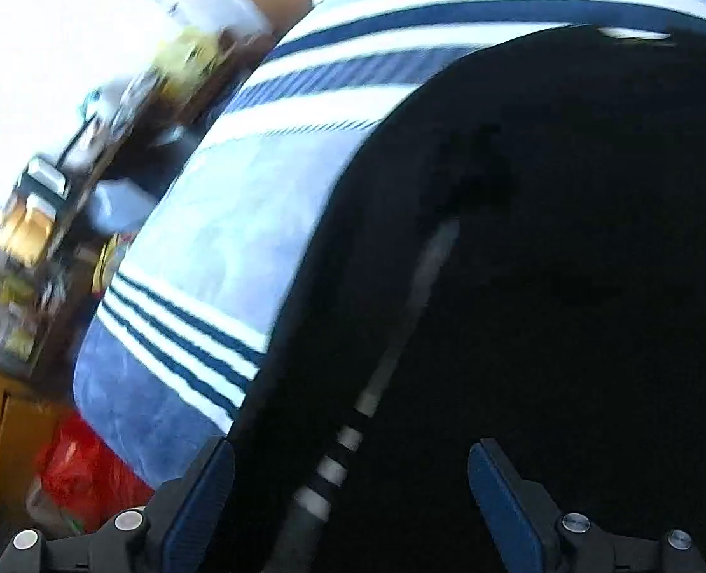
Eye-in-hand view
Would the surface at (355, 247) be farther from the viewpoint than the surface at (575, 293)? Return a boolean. true
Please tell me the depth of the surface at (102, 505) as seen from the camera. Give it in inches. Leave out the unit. 30.5
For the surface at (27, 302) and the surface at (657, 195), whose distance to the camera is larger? surface at (27, 302)
